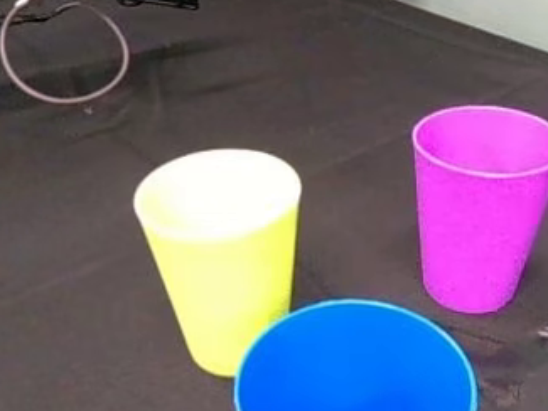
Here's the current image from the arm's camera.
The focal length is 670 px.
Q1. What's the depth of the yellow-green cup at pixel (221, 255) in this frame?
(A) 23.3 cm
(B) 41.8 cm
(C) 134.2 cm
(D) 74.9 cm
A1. (A) 23.3 cm

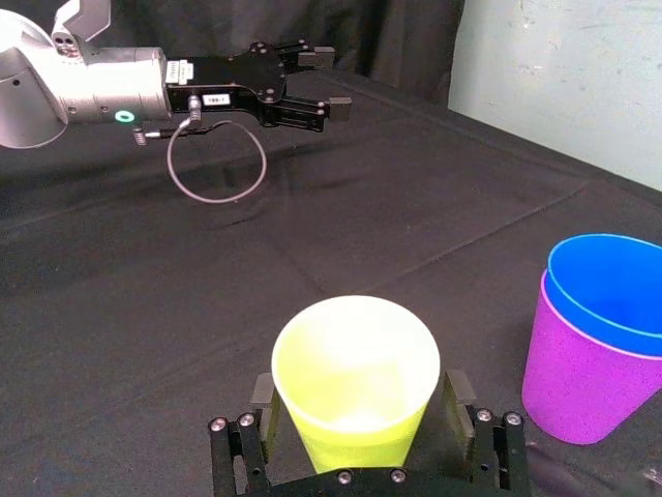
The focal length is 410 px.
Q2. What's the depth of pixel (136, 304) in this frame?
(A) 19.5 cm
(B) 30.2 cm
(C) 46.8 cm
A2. (B) 30.2 cm

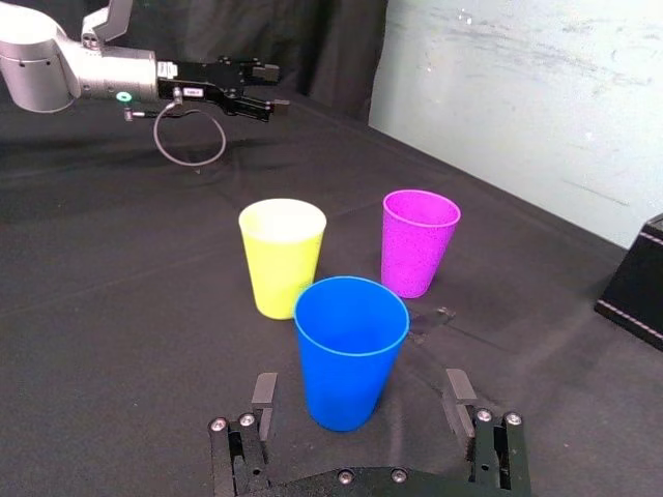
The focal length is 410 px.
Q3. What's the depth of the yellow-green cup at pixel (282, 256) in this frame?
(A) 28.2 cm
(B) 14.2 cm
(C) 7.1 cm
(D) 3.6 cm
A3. (A) 28.2 cm

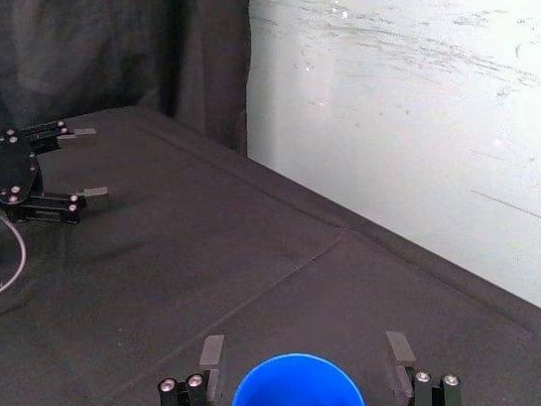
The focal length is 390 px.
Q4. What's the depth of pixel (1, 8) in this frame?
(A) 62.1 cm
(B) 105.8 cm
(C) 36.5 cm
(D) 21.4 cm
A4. (A) 62.1 cm

